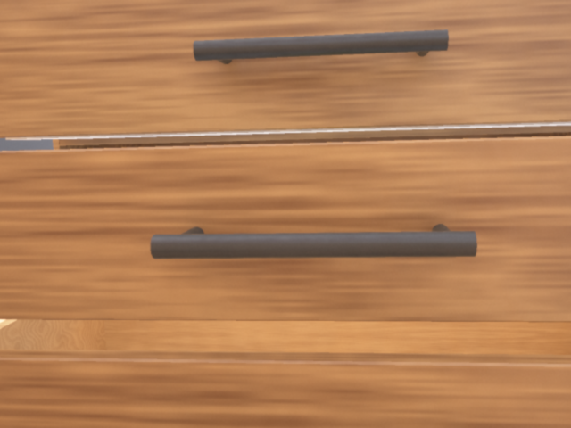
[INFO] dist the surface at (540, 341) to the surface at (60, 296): 14.6 in
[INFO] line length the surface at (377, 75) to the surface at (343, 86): 0.8 in
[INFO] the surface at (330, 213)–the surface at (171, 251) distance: 3.0 in
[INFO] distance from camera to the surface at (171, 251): 9.5 in
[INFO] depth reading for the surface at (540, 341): 17.6 in
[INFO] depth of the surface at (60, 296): 11.4 in
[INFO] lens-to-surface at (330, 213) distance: 10.4 in
